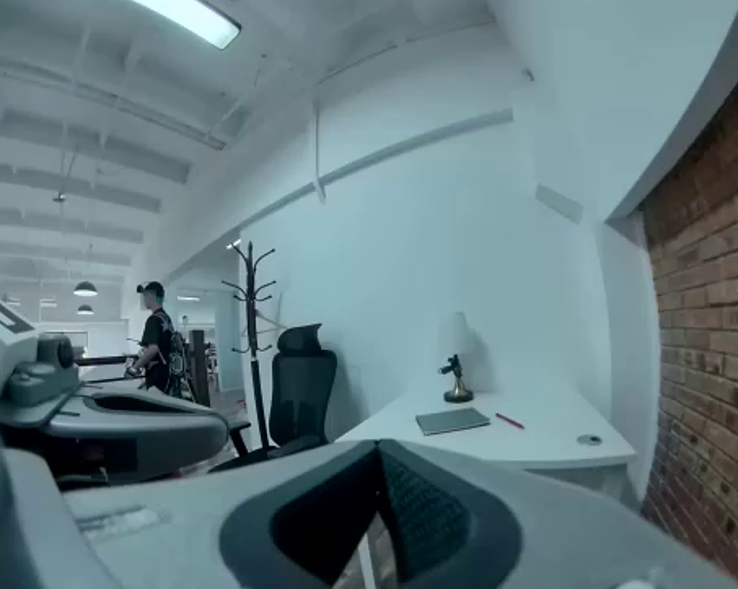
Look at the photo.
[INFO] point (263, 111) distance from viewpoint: 2.46 meters
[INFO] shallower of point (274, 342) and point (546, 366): point (546, 366)
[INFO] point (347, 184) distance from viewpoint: 1.67 meters
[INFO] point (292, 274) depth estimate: 1.83 meters
